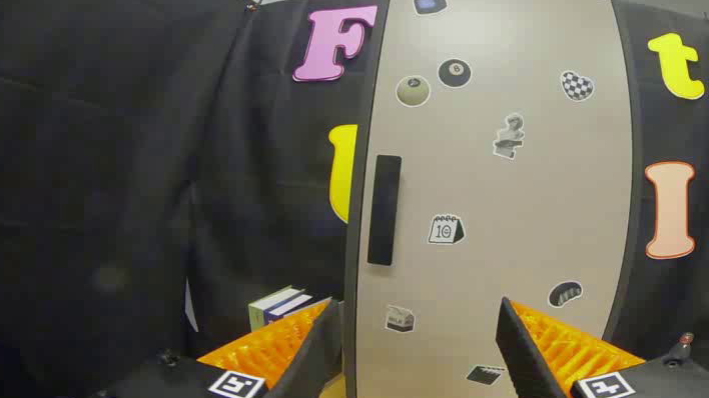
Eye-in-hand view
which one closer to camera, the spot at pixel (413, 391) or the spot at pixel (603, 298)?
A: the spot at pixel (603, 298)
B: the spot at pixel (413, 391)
A
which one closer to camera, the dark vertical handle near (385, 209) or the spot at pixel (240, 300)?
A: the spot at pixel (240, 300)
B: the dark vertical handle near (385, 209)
B
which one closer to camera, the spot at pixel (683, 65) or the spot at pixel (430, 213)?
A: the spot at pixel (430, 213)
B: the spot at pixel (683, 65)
A
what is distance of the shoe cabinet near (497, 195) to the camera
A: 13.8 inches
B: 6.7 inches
A
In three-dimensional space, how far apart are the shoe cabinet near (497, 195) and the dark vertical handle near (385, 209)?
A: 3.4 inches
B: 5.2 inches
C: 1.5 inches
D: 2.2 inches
B
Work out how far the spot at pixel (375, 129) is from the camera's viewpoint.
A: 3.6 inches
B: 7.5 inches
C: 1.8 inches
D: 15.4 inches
D
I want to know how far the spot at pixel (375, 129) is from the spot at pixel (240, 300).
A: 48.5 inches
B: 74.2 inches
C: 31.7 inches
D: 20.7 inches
C
